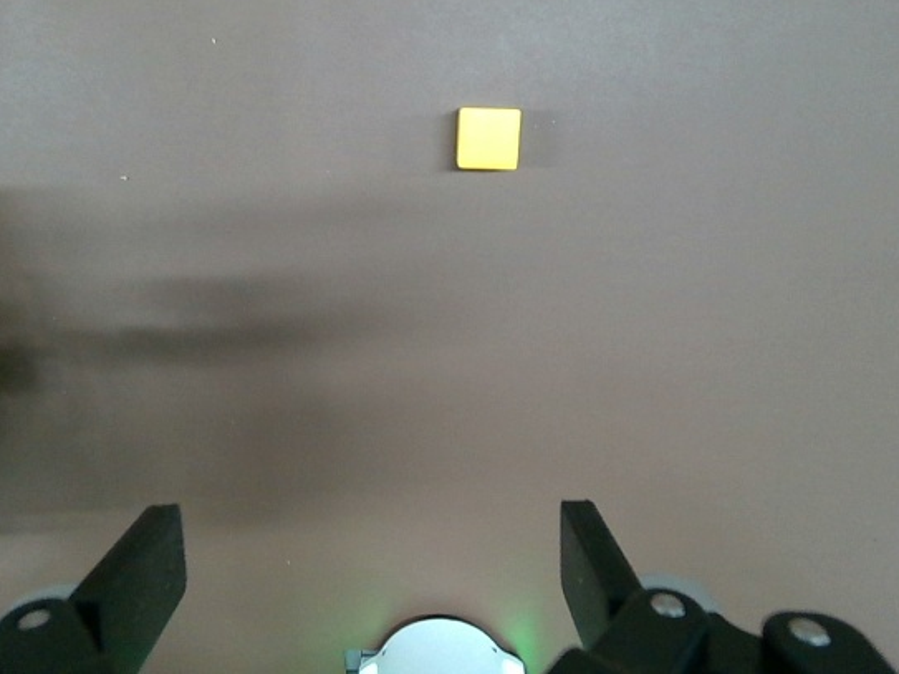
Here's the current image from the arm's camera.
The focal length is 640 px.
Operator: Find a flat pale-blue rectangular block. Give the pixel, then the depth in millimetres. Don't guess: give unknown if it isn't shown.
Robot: unknown
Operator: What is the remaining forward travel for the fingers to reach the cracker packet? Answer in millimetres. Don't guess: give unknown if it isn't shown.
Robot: unknown
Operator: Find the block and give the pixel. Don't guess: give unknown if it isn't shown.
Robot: 489,138
